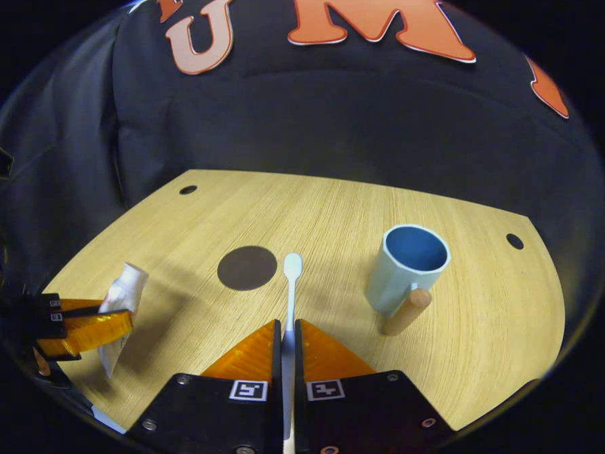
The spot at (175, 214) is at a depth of 438 mm.
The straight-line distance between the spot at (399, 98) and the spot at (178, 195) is 605 mm.
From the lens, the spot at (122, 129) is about 503 mm away.
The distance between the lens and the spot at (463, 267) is 286 mm.
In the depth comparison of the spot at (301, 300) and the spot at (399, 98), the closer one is the spot at (301, 300).
